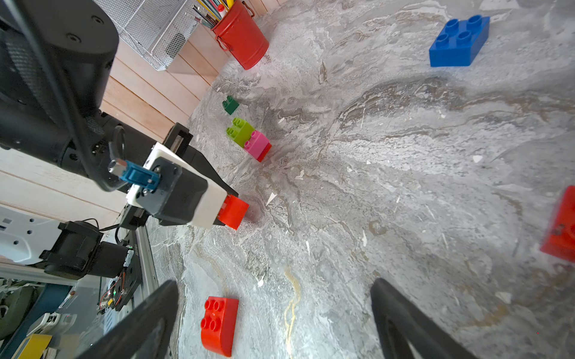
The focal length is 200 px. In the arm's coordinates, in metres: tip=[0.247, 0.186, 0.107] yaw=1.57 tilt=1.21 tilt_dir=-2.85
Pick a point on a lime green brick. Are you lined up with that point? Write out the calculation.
Lime green brick: at (240, 132)
Going straight down, the gripper lands at: (353, 311)
Gap right in the image ≈ -0.095 m
Gap up in the image ≈ 0.204 m
Image right, in the arm's axes = (cos(yaw), sin(yaw)) = (cos(1.57), sin(1.57)) = (0.001, 1.000)
Image up, in the arm's axes = (-sin(yaw), cos(yaw)) = (-1.000, 0.001)
Move = gap right × image right + gap up × image up = -0.095 × (0.001, 1.000) + 0.204 × (-1.000, 0.001) = (-0.204, -0.095) m
New position = tip + move = (0.247, 0.186) + (-0.204, -0.095) = (0.043, 0.091) m
Length of the move = √((-0.204)² + (-0.095)²) = 0.225 m
Lined up (within 0.02 m)? 0.225 ≥ 0.02, so no
